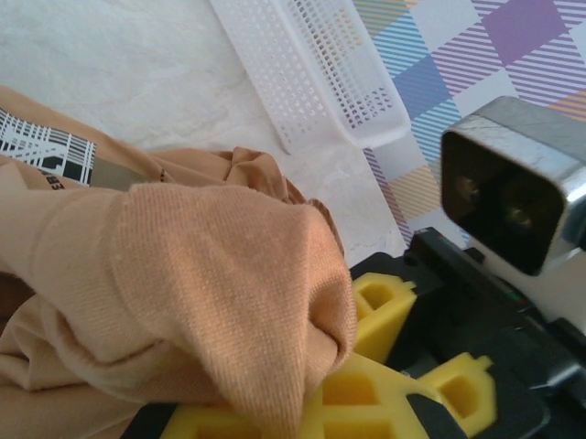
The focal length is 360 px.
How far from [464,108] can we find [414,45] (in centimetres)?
14.8

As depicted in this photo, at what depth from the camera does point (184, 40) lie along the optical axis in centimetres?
42.0

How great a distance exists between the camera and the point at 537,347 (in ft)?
0.365

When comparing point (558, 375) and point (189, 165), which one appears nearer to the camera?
point (558, 375)

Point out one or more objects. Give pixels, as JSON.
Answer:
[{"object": "white basket", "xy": [320, 73]}]

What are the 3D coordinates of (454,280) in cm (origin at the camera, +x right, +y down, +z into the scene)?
(6.5, 2.3, 13.9)

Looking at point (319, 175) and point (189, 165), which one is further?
point (319, 175)

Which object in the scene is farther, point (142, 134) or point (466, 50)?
point (466, 50)

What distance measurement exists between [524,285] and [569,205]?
6.1 centimetres

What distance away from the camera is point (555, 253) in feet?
0.333

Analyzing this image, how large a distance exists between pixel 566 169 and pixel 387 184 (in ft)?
2.186

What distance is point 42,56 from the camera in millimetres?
288

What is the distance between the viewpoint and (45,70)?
286 millimetres

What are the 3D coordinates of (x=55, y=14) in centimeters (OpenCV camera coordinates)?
(-20.3, -18.0, 31.0)

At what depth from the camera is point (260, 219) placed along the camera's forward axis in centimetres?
7.3

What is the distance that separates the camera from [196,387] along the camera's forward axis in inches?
2.62

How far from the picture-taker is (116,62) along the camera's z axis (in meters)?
0.339

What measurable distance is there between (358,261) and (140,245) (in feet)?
1.564
